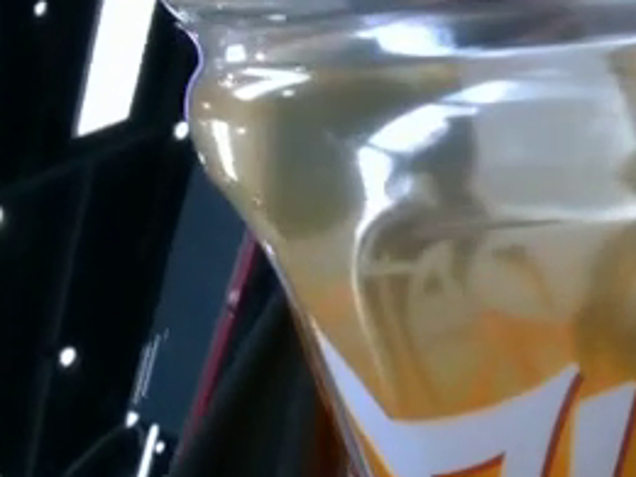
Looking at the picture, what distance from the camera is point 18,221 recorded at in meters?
3.301

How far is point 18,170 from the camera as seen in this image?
3206mm

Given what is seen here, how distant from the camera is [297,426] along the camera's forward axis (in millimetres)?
90

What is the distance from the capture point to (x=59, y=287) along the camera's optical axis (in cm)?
361.0

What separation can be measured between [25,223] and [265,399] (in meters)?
3.426

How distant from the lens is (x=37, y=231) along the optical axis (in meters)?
3.391

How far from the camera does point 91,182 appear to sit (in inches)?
138.13

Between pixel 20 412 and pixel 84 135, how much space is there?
49.94 inches

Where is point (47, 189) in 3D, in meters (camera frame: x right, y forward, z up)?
(-1.023, 3.345, 0.182)

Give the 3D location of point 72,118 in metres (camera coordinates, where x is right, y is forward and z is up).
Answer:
(-0.915, 3.299, 0.451)

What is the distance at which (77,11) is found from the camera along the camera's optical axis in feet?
10.212

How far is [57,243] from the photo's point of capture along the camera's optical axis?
137.85 inches

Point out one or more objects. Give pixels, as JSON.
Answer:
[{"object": "bottle", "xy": [522, 338]}]
